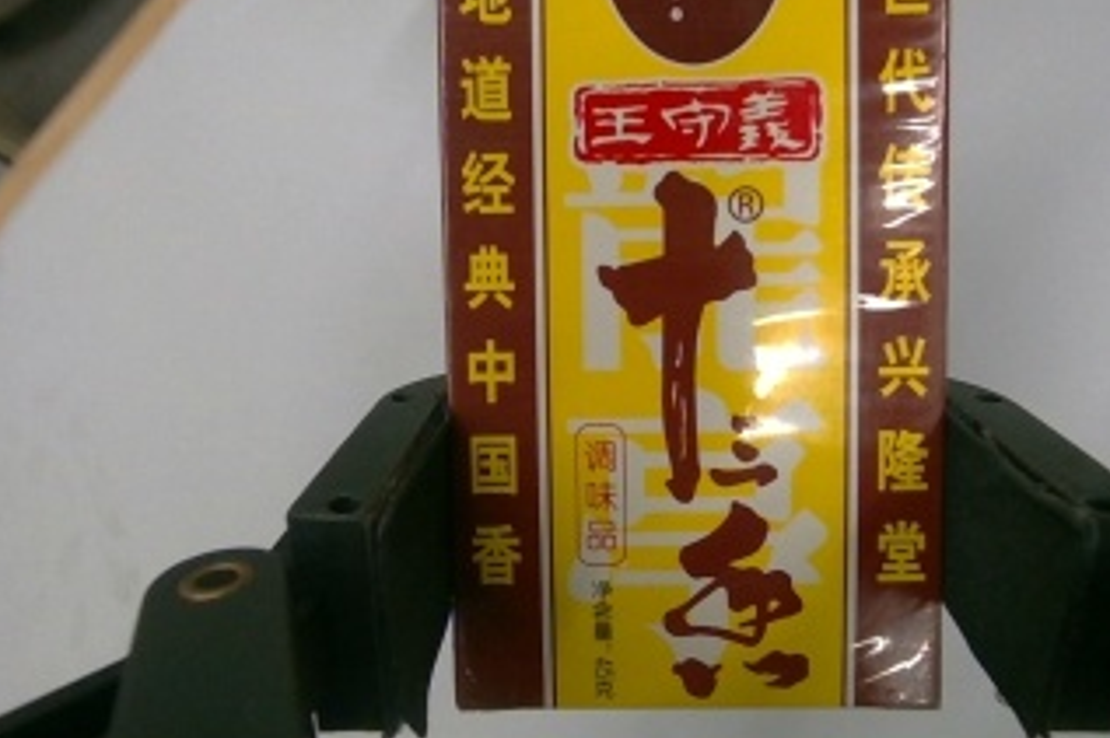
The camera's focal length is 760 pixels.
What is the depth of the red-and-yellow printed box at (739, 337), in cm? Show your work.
Real size ≈ 5.2 cm
Endpoints: (449, 337), (943, 337)
Size in pixels = 943 − 449 = 494 px
Distance = focal length × real size ÷ size in pixels = 760 × 5.2 ÷ 494 = 8.0 cm
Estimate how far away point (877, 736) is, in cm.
17.2
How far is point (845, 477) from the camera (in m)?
0.081
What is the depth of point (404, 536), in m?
0.069
